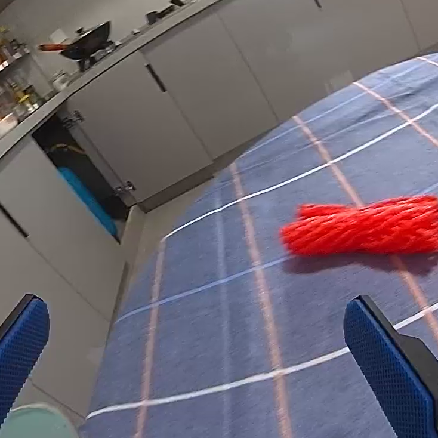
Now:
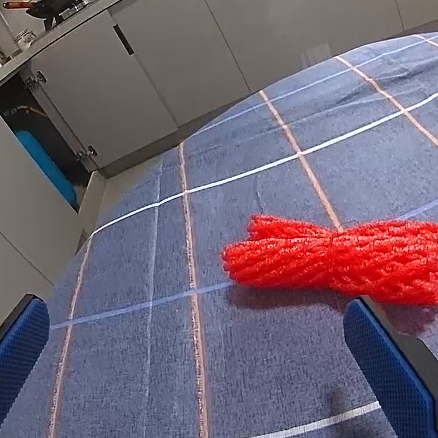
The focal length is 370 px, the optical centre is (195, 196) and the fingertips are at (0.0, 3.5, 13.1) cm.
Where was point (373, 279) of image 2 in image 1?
[389, 234]
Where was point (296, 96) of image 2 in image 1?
[324, 118]
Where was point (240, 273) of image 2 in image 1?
[294, 243]
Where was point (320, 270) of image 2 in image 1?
[352, 234]
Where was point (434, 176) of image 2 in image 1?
[434, 167]
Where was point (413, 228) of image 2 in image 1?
[417, 199]
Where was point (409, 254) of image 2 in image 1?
[414, 214]
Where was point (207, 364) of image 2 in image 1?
[273, 316]
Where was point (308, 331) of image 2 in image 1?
[346, 283]
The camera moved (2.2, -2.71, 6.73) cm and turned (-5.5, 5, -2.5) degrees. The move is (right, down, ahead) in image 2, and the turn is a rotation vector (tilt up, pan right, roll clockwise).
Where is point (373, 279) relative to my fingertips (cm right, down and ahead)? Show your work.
Match in image 1: (389, 234)
Lens distortion: noticeable, but triangulation still works here
Without the rotation = (389, 234) rotated by (5.5, -5, 2.5) degrees = (348, 205)
Parallax in y = 205 − 279 = -74 px
Pixels from centre = 205 − 196 = 9 px
Depth = (focal length × move down − pixels from centre × move ahead) / parallax = (370 × (-2.71) − 9 × 6.73) / (-74) = (-1002.7 − 60.57) / (-74) = -1063.27 / (-74) = 14.4 cm
Right of the camera ≈ 7.8 cm
Down from the camera ≈ 3.6 cm
Offset = (right, down, depth) − fingertips = (7.8, 3.6, 14.4) − (0.0, 3.5, 13.1) = (7.8, 0.1, 1.3) cm
Between the fingers? no
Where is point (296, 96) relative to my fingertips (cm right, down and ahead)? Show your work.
Match in image 1: (324, 118)
Lens distortion: too large to triangulate
Depth by eye ≈ 32.2 cm
Right of the camera ≈ 9.3 cm
Down from the camera ≈ -9.2 cm
Offset = (right, down, depth) − fingertips = (9.3, -9.2, 32.2) − (0.0, 3.5, 13.1) = (9.3, -12.7, 19.1) cm
Between the fingers? no
